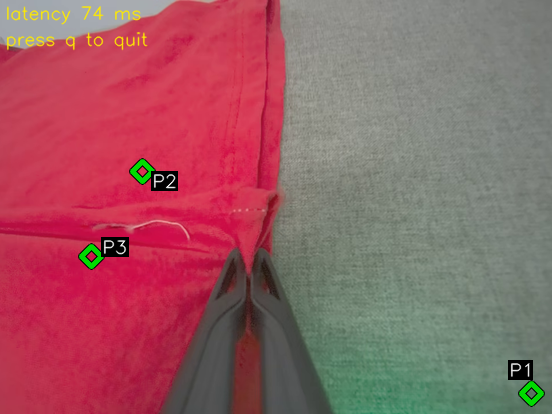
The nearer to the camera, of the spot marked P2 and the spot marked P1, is the spot marked P1.
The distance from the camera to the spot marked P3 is 10.7 centimetres.
